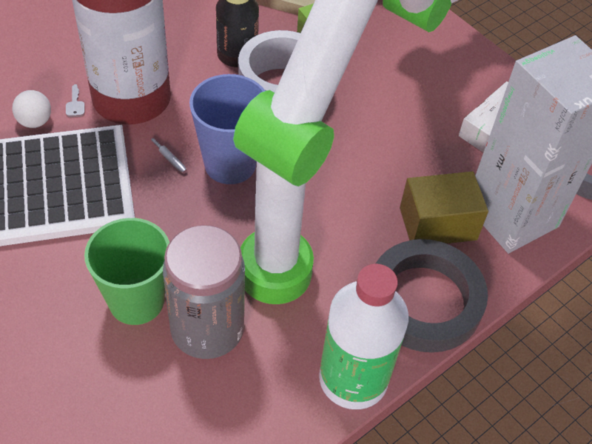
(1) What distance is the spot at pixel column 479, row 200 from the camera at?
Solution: 33.1in.
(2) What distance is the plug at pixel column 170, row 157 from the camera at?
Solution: 35.7in.
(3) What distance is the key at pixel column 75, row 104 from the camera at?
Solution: 37.4in.
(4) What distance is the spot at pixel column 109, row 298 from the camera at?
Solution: 29.6in.
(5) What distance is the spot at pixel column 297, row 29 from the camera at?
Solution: 40.7in.
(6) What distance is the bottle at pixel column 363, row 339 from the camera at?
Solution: 26.2in.
